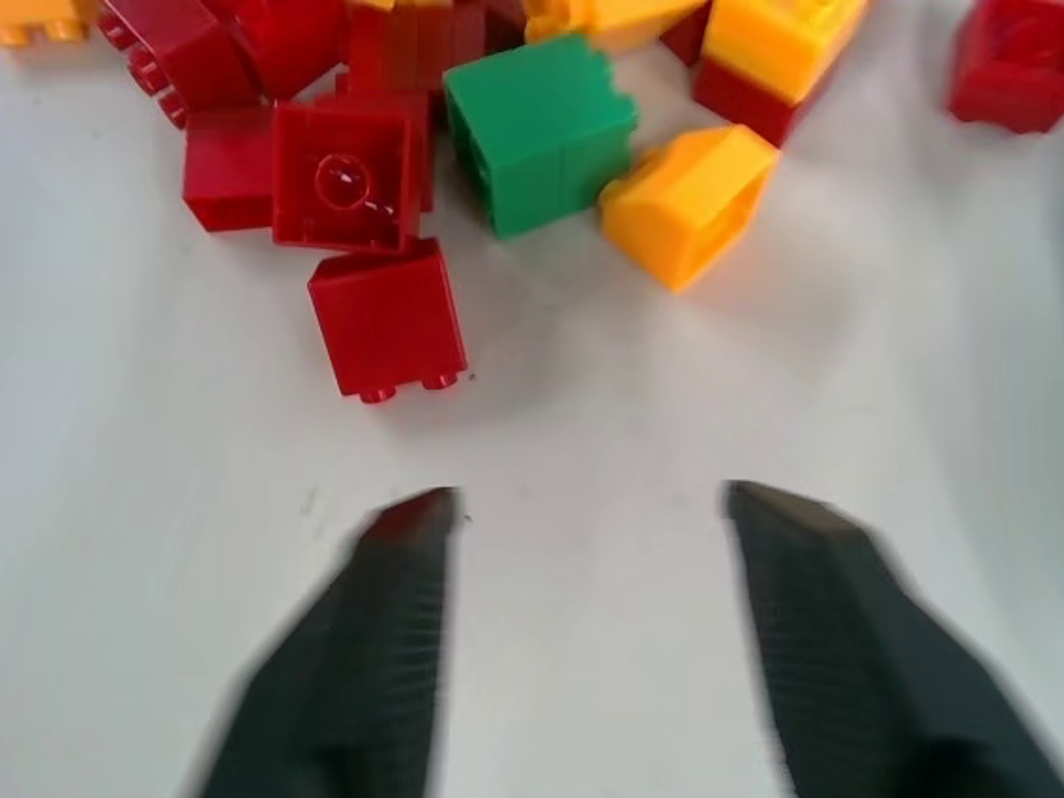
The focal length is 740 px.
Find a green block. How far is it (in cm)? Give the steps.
Position in the image: (542, 126)
Edges: (517, 50), (575, 210)
Size in pixels = √((575 − 517)² + (210 − 50)²) = 170 px
Physical size ≈ 4.3 cm
Depth = focal length × physical size ÷ size in pixels = 740 × 4.3 ÷ 170 = 18.7 cm
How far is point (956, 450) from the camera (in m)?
0.194
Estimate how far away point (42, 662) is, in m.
0.172
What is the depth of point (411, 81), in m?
0.203
